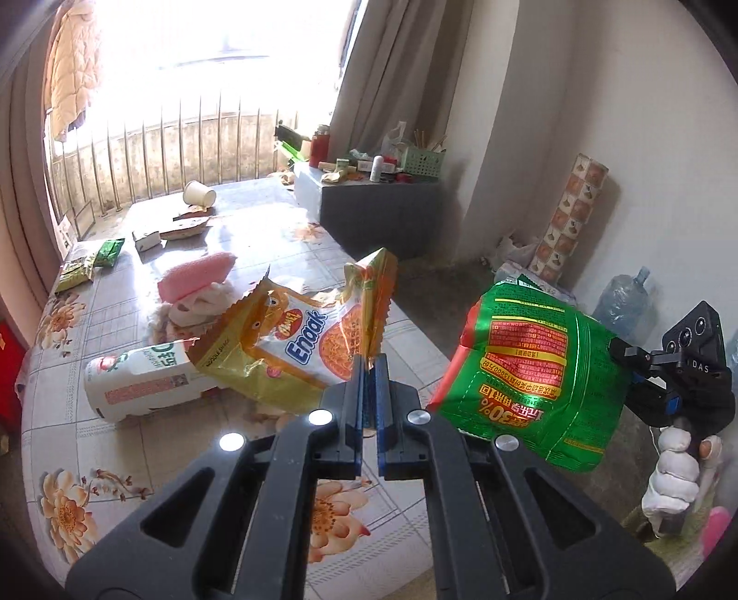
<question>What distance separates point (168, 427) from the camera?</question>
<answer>19.9 cm</answer>
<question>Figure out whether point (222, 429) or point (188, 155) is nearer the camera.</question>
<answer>point (222, 429)</answer>
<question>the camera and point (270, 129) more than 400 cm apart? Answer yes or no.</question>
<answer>no</answer>
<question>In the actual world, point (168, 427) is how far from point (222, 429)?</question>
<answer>5.9 cm</answer>
